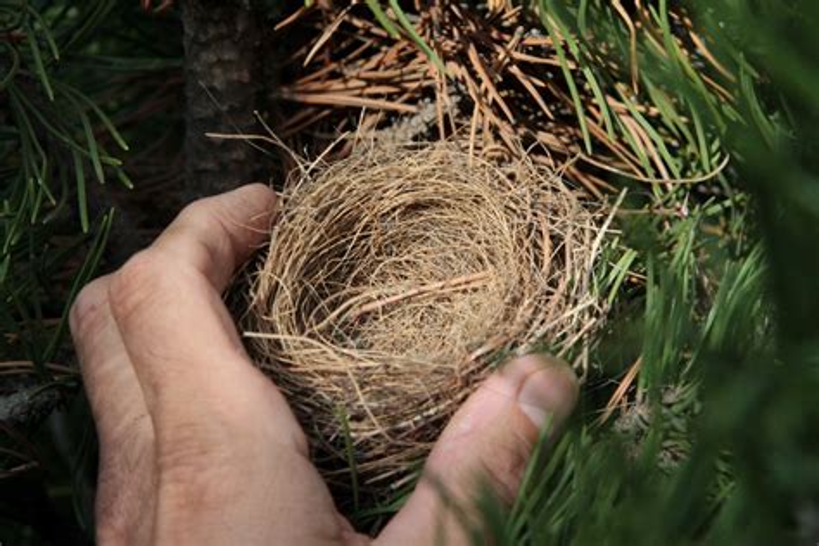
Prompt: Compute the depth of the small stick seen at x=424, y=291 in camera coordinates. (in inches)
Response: 16.9 in

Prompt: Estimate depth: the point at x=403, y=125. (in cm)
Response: 42.4 cm

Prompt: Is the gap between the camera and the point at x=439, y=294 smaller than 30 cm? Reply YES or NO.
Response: NO

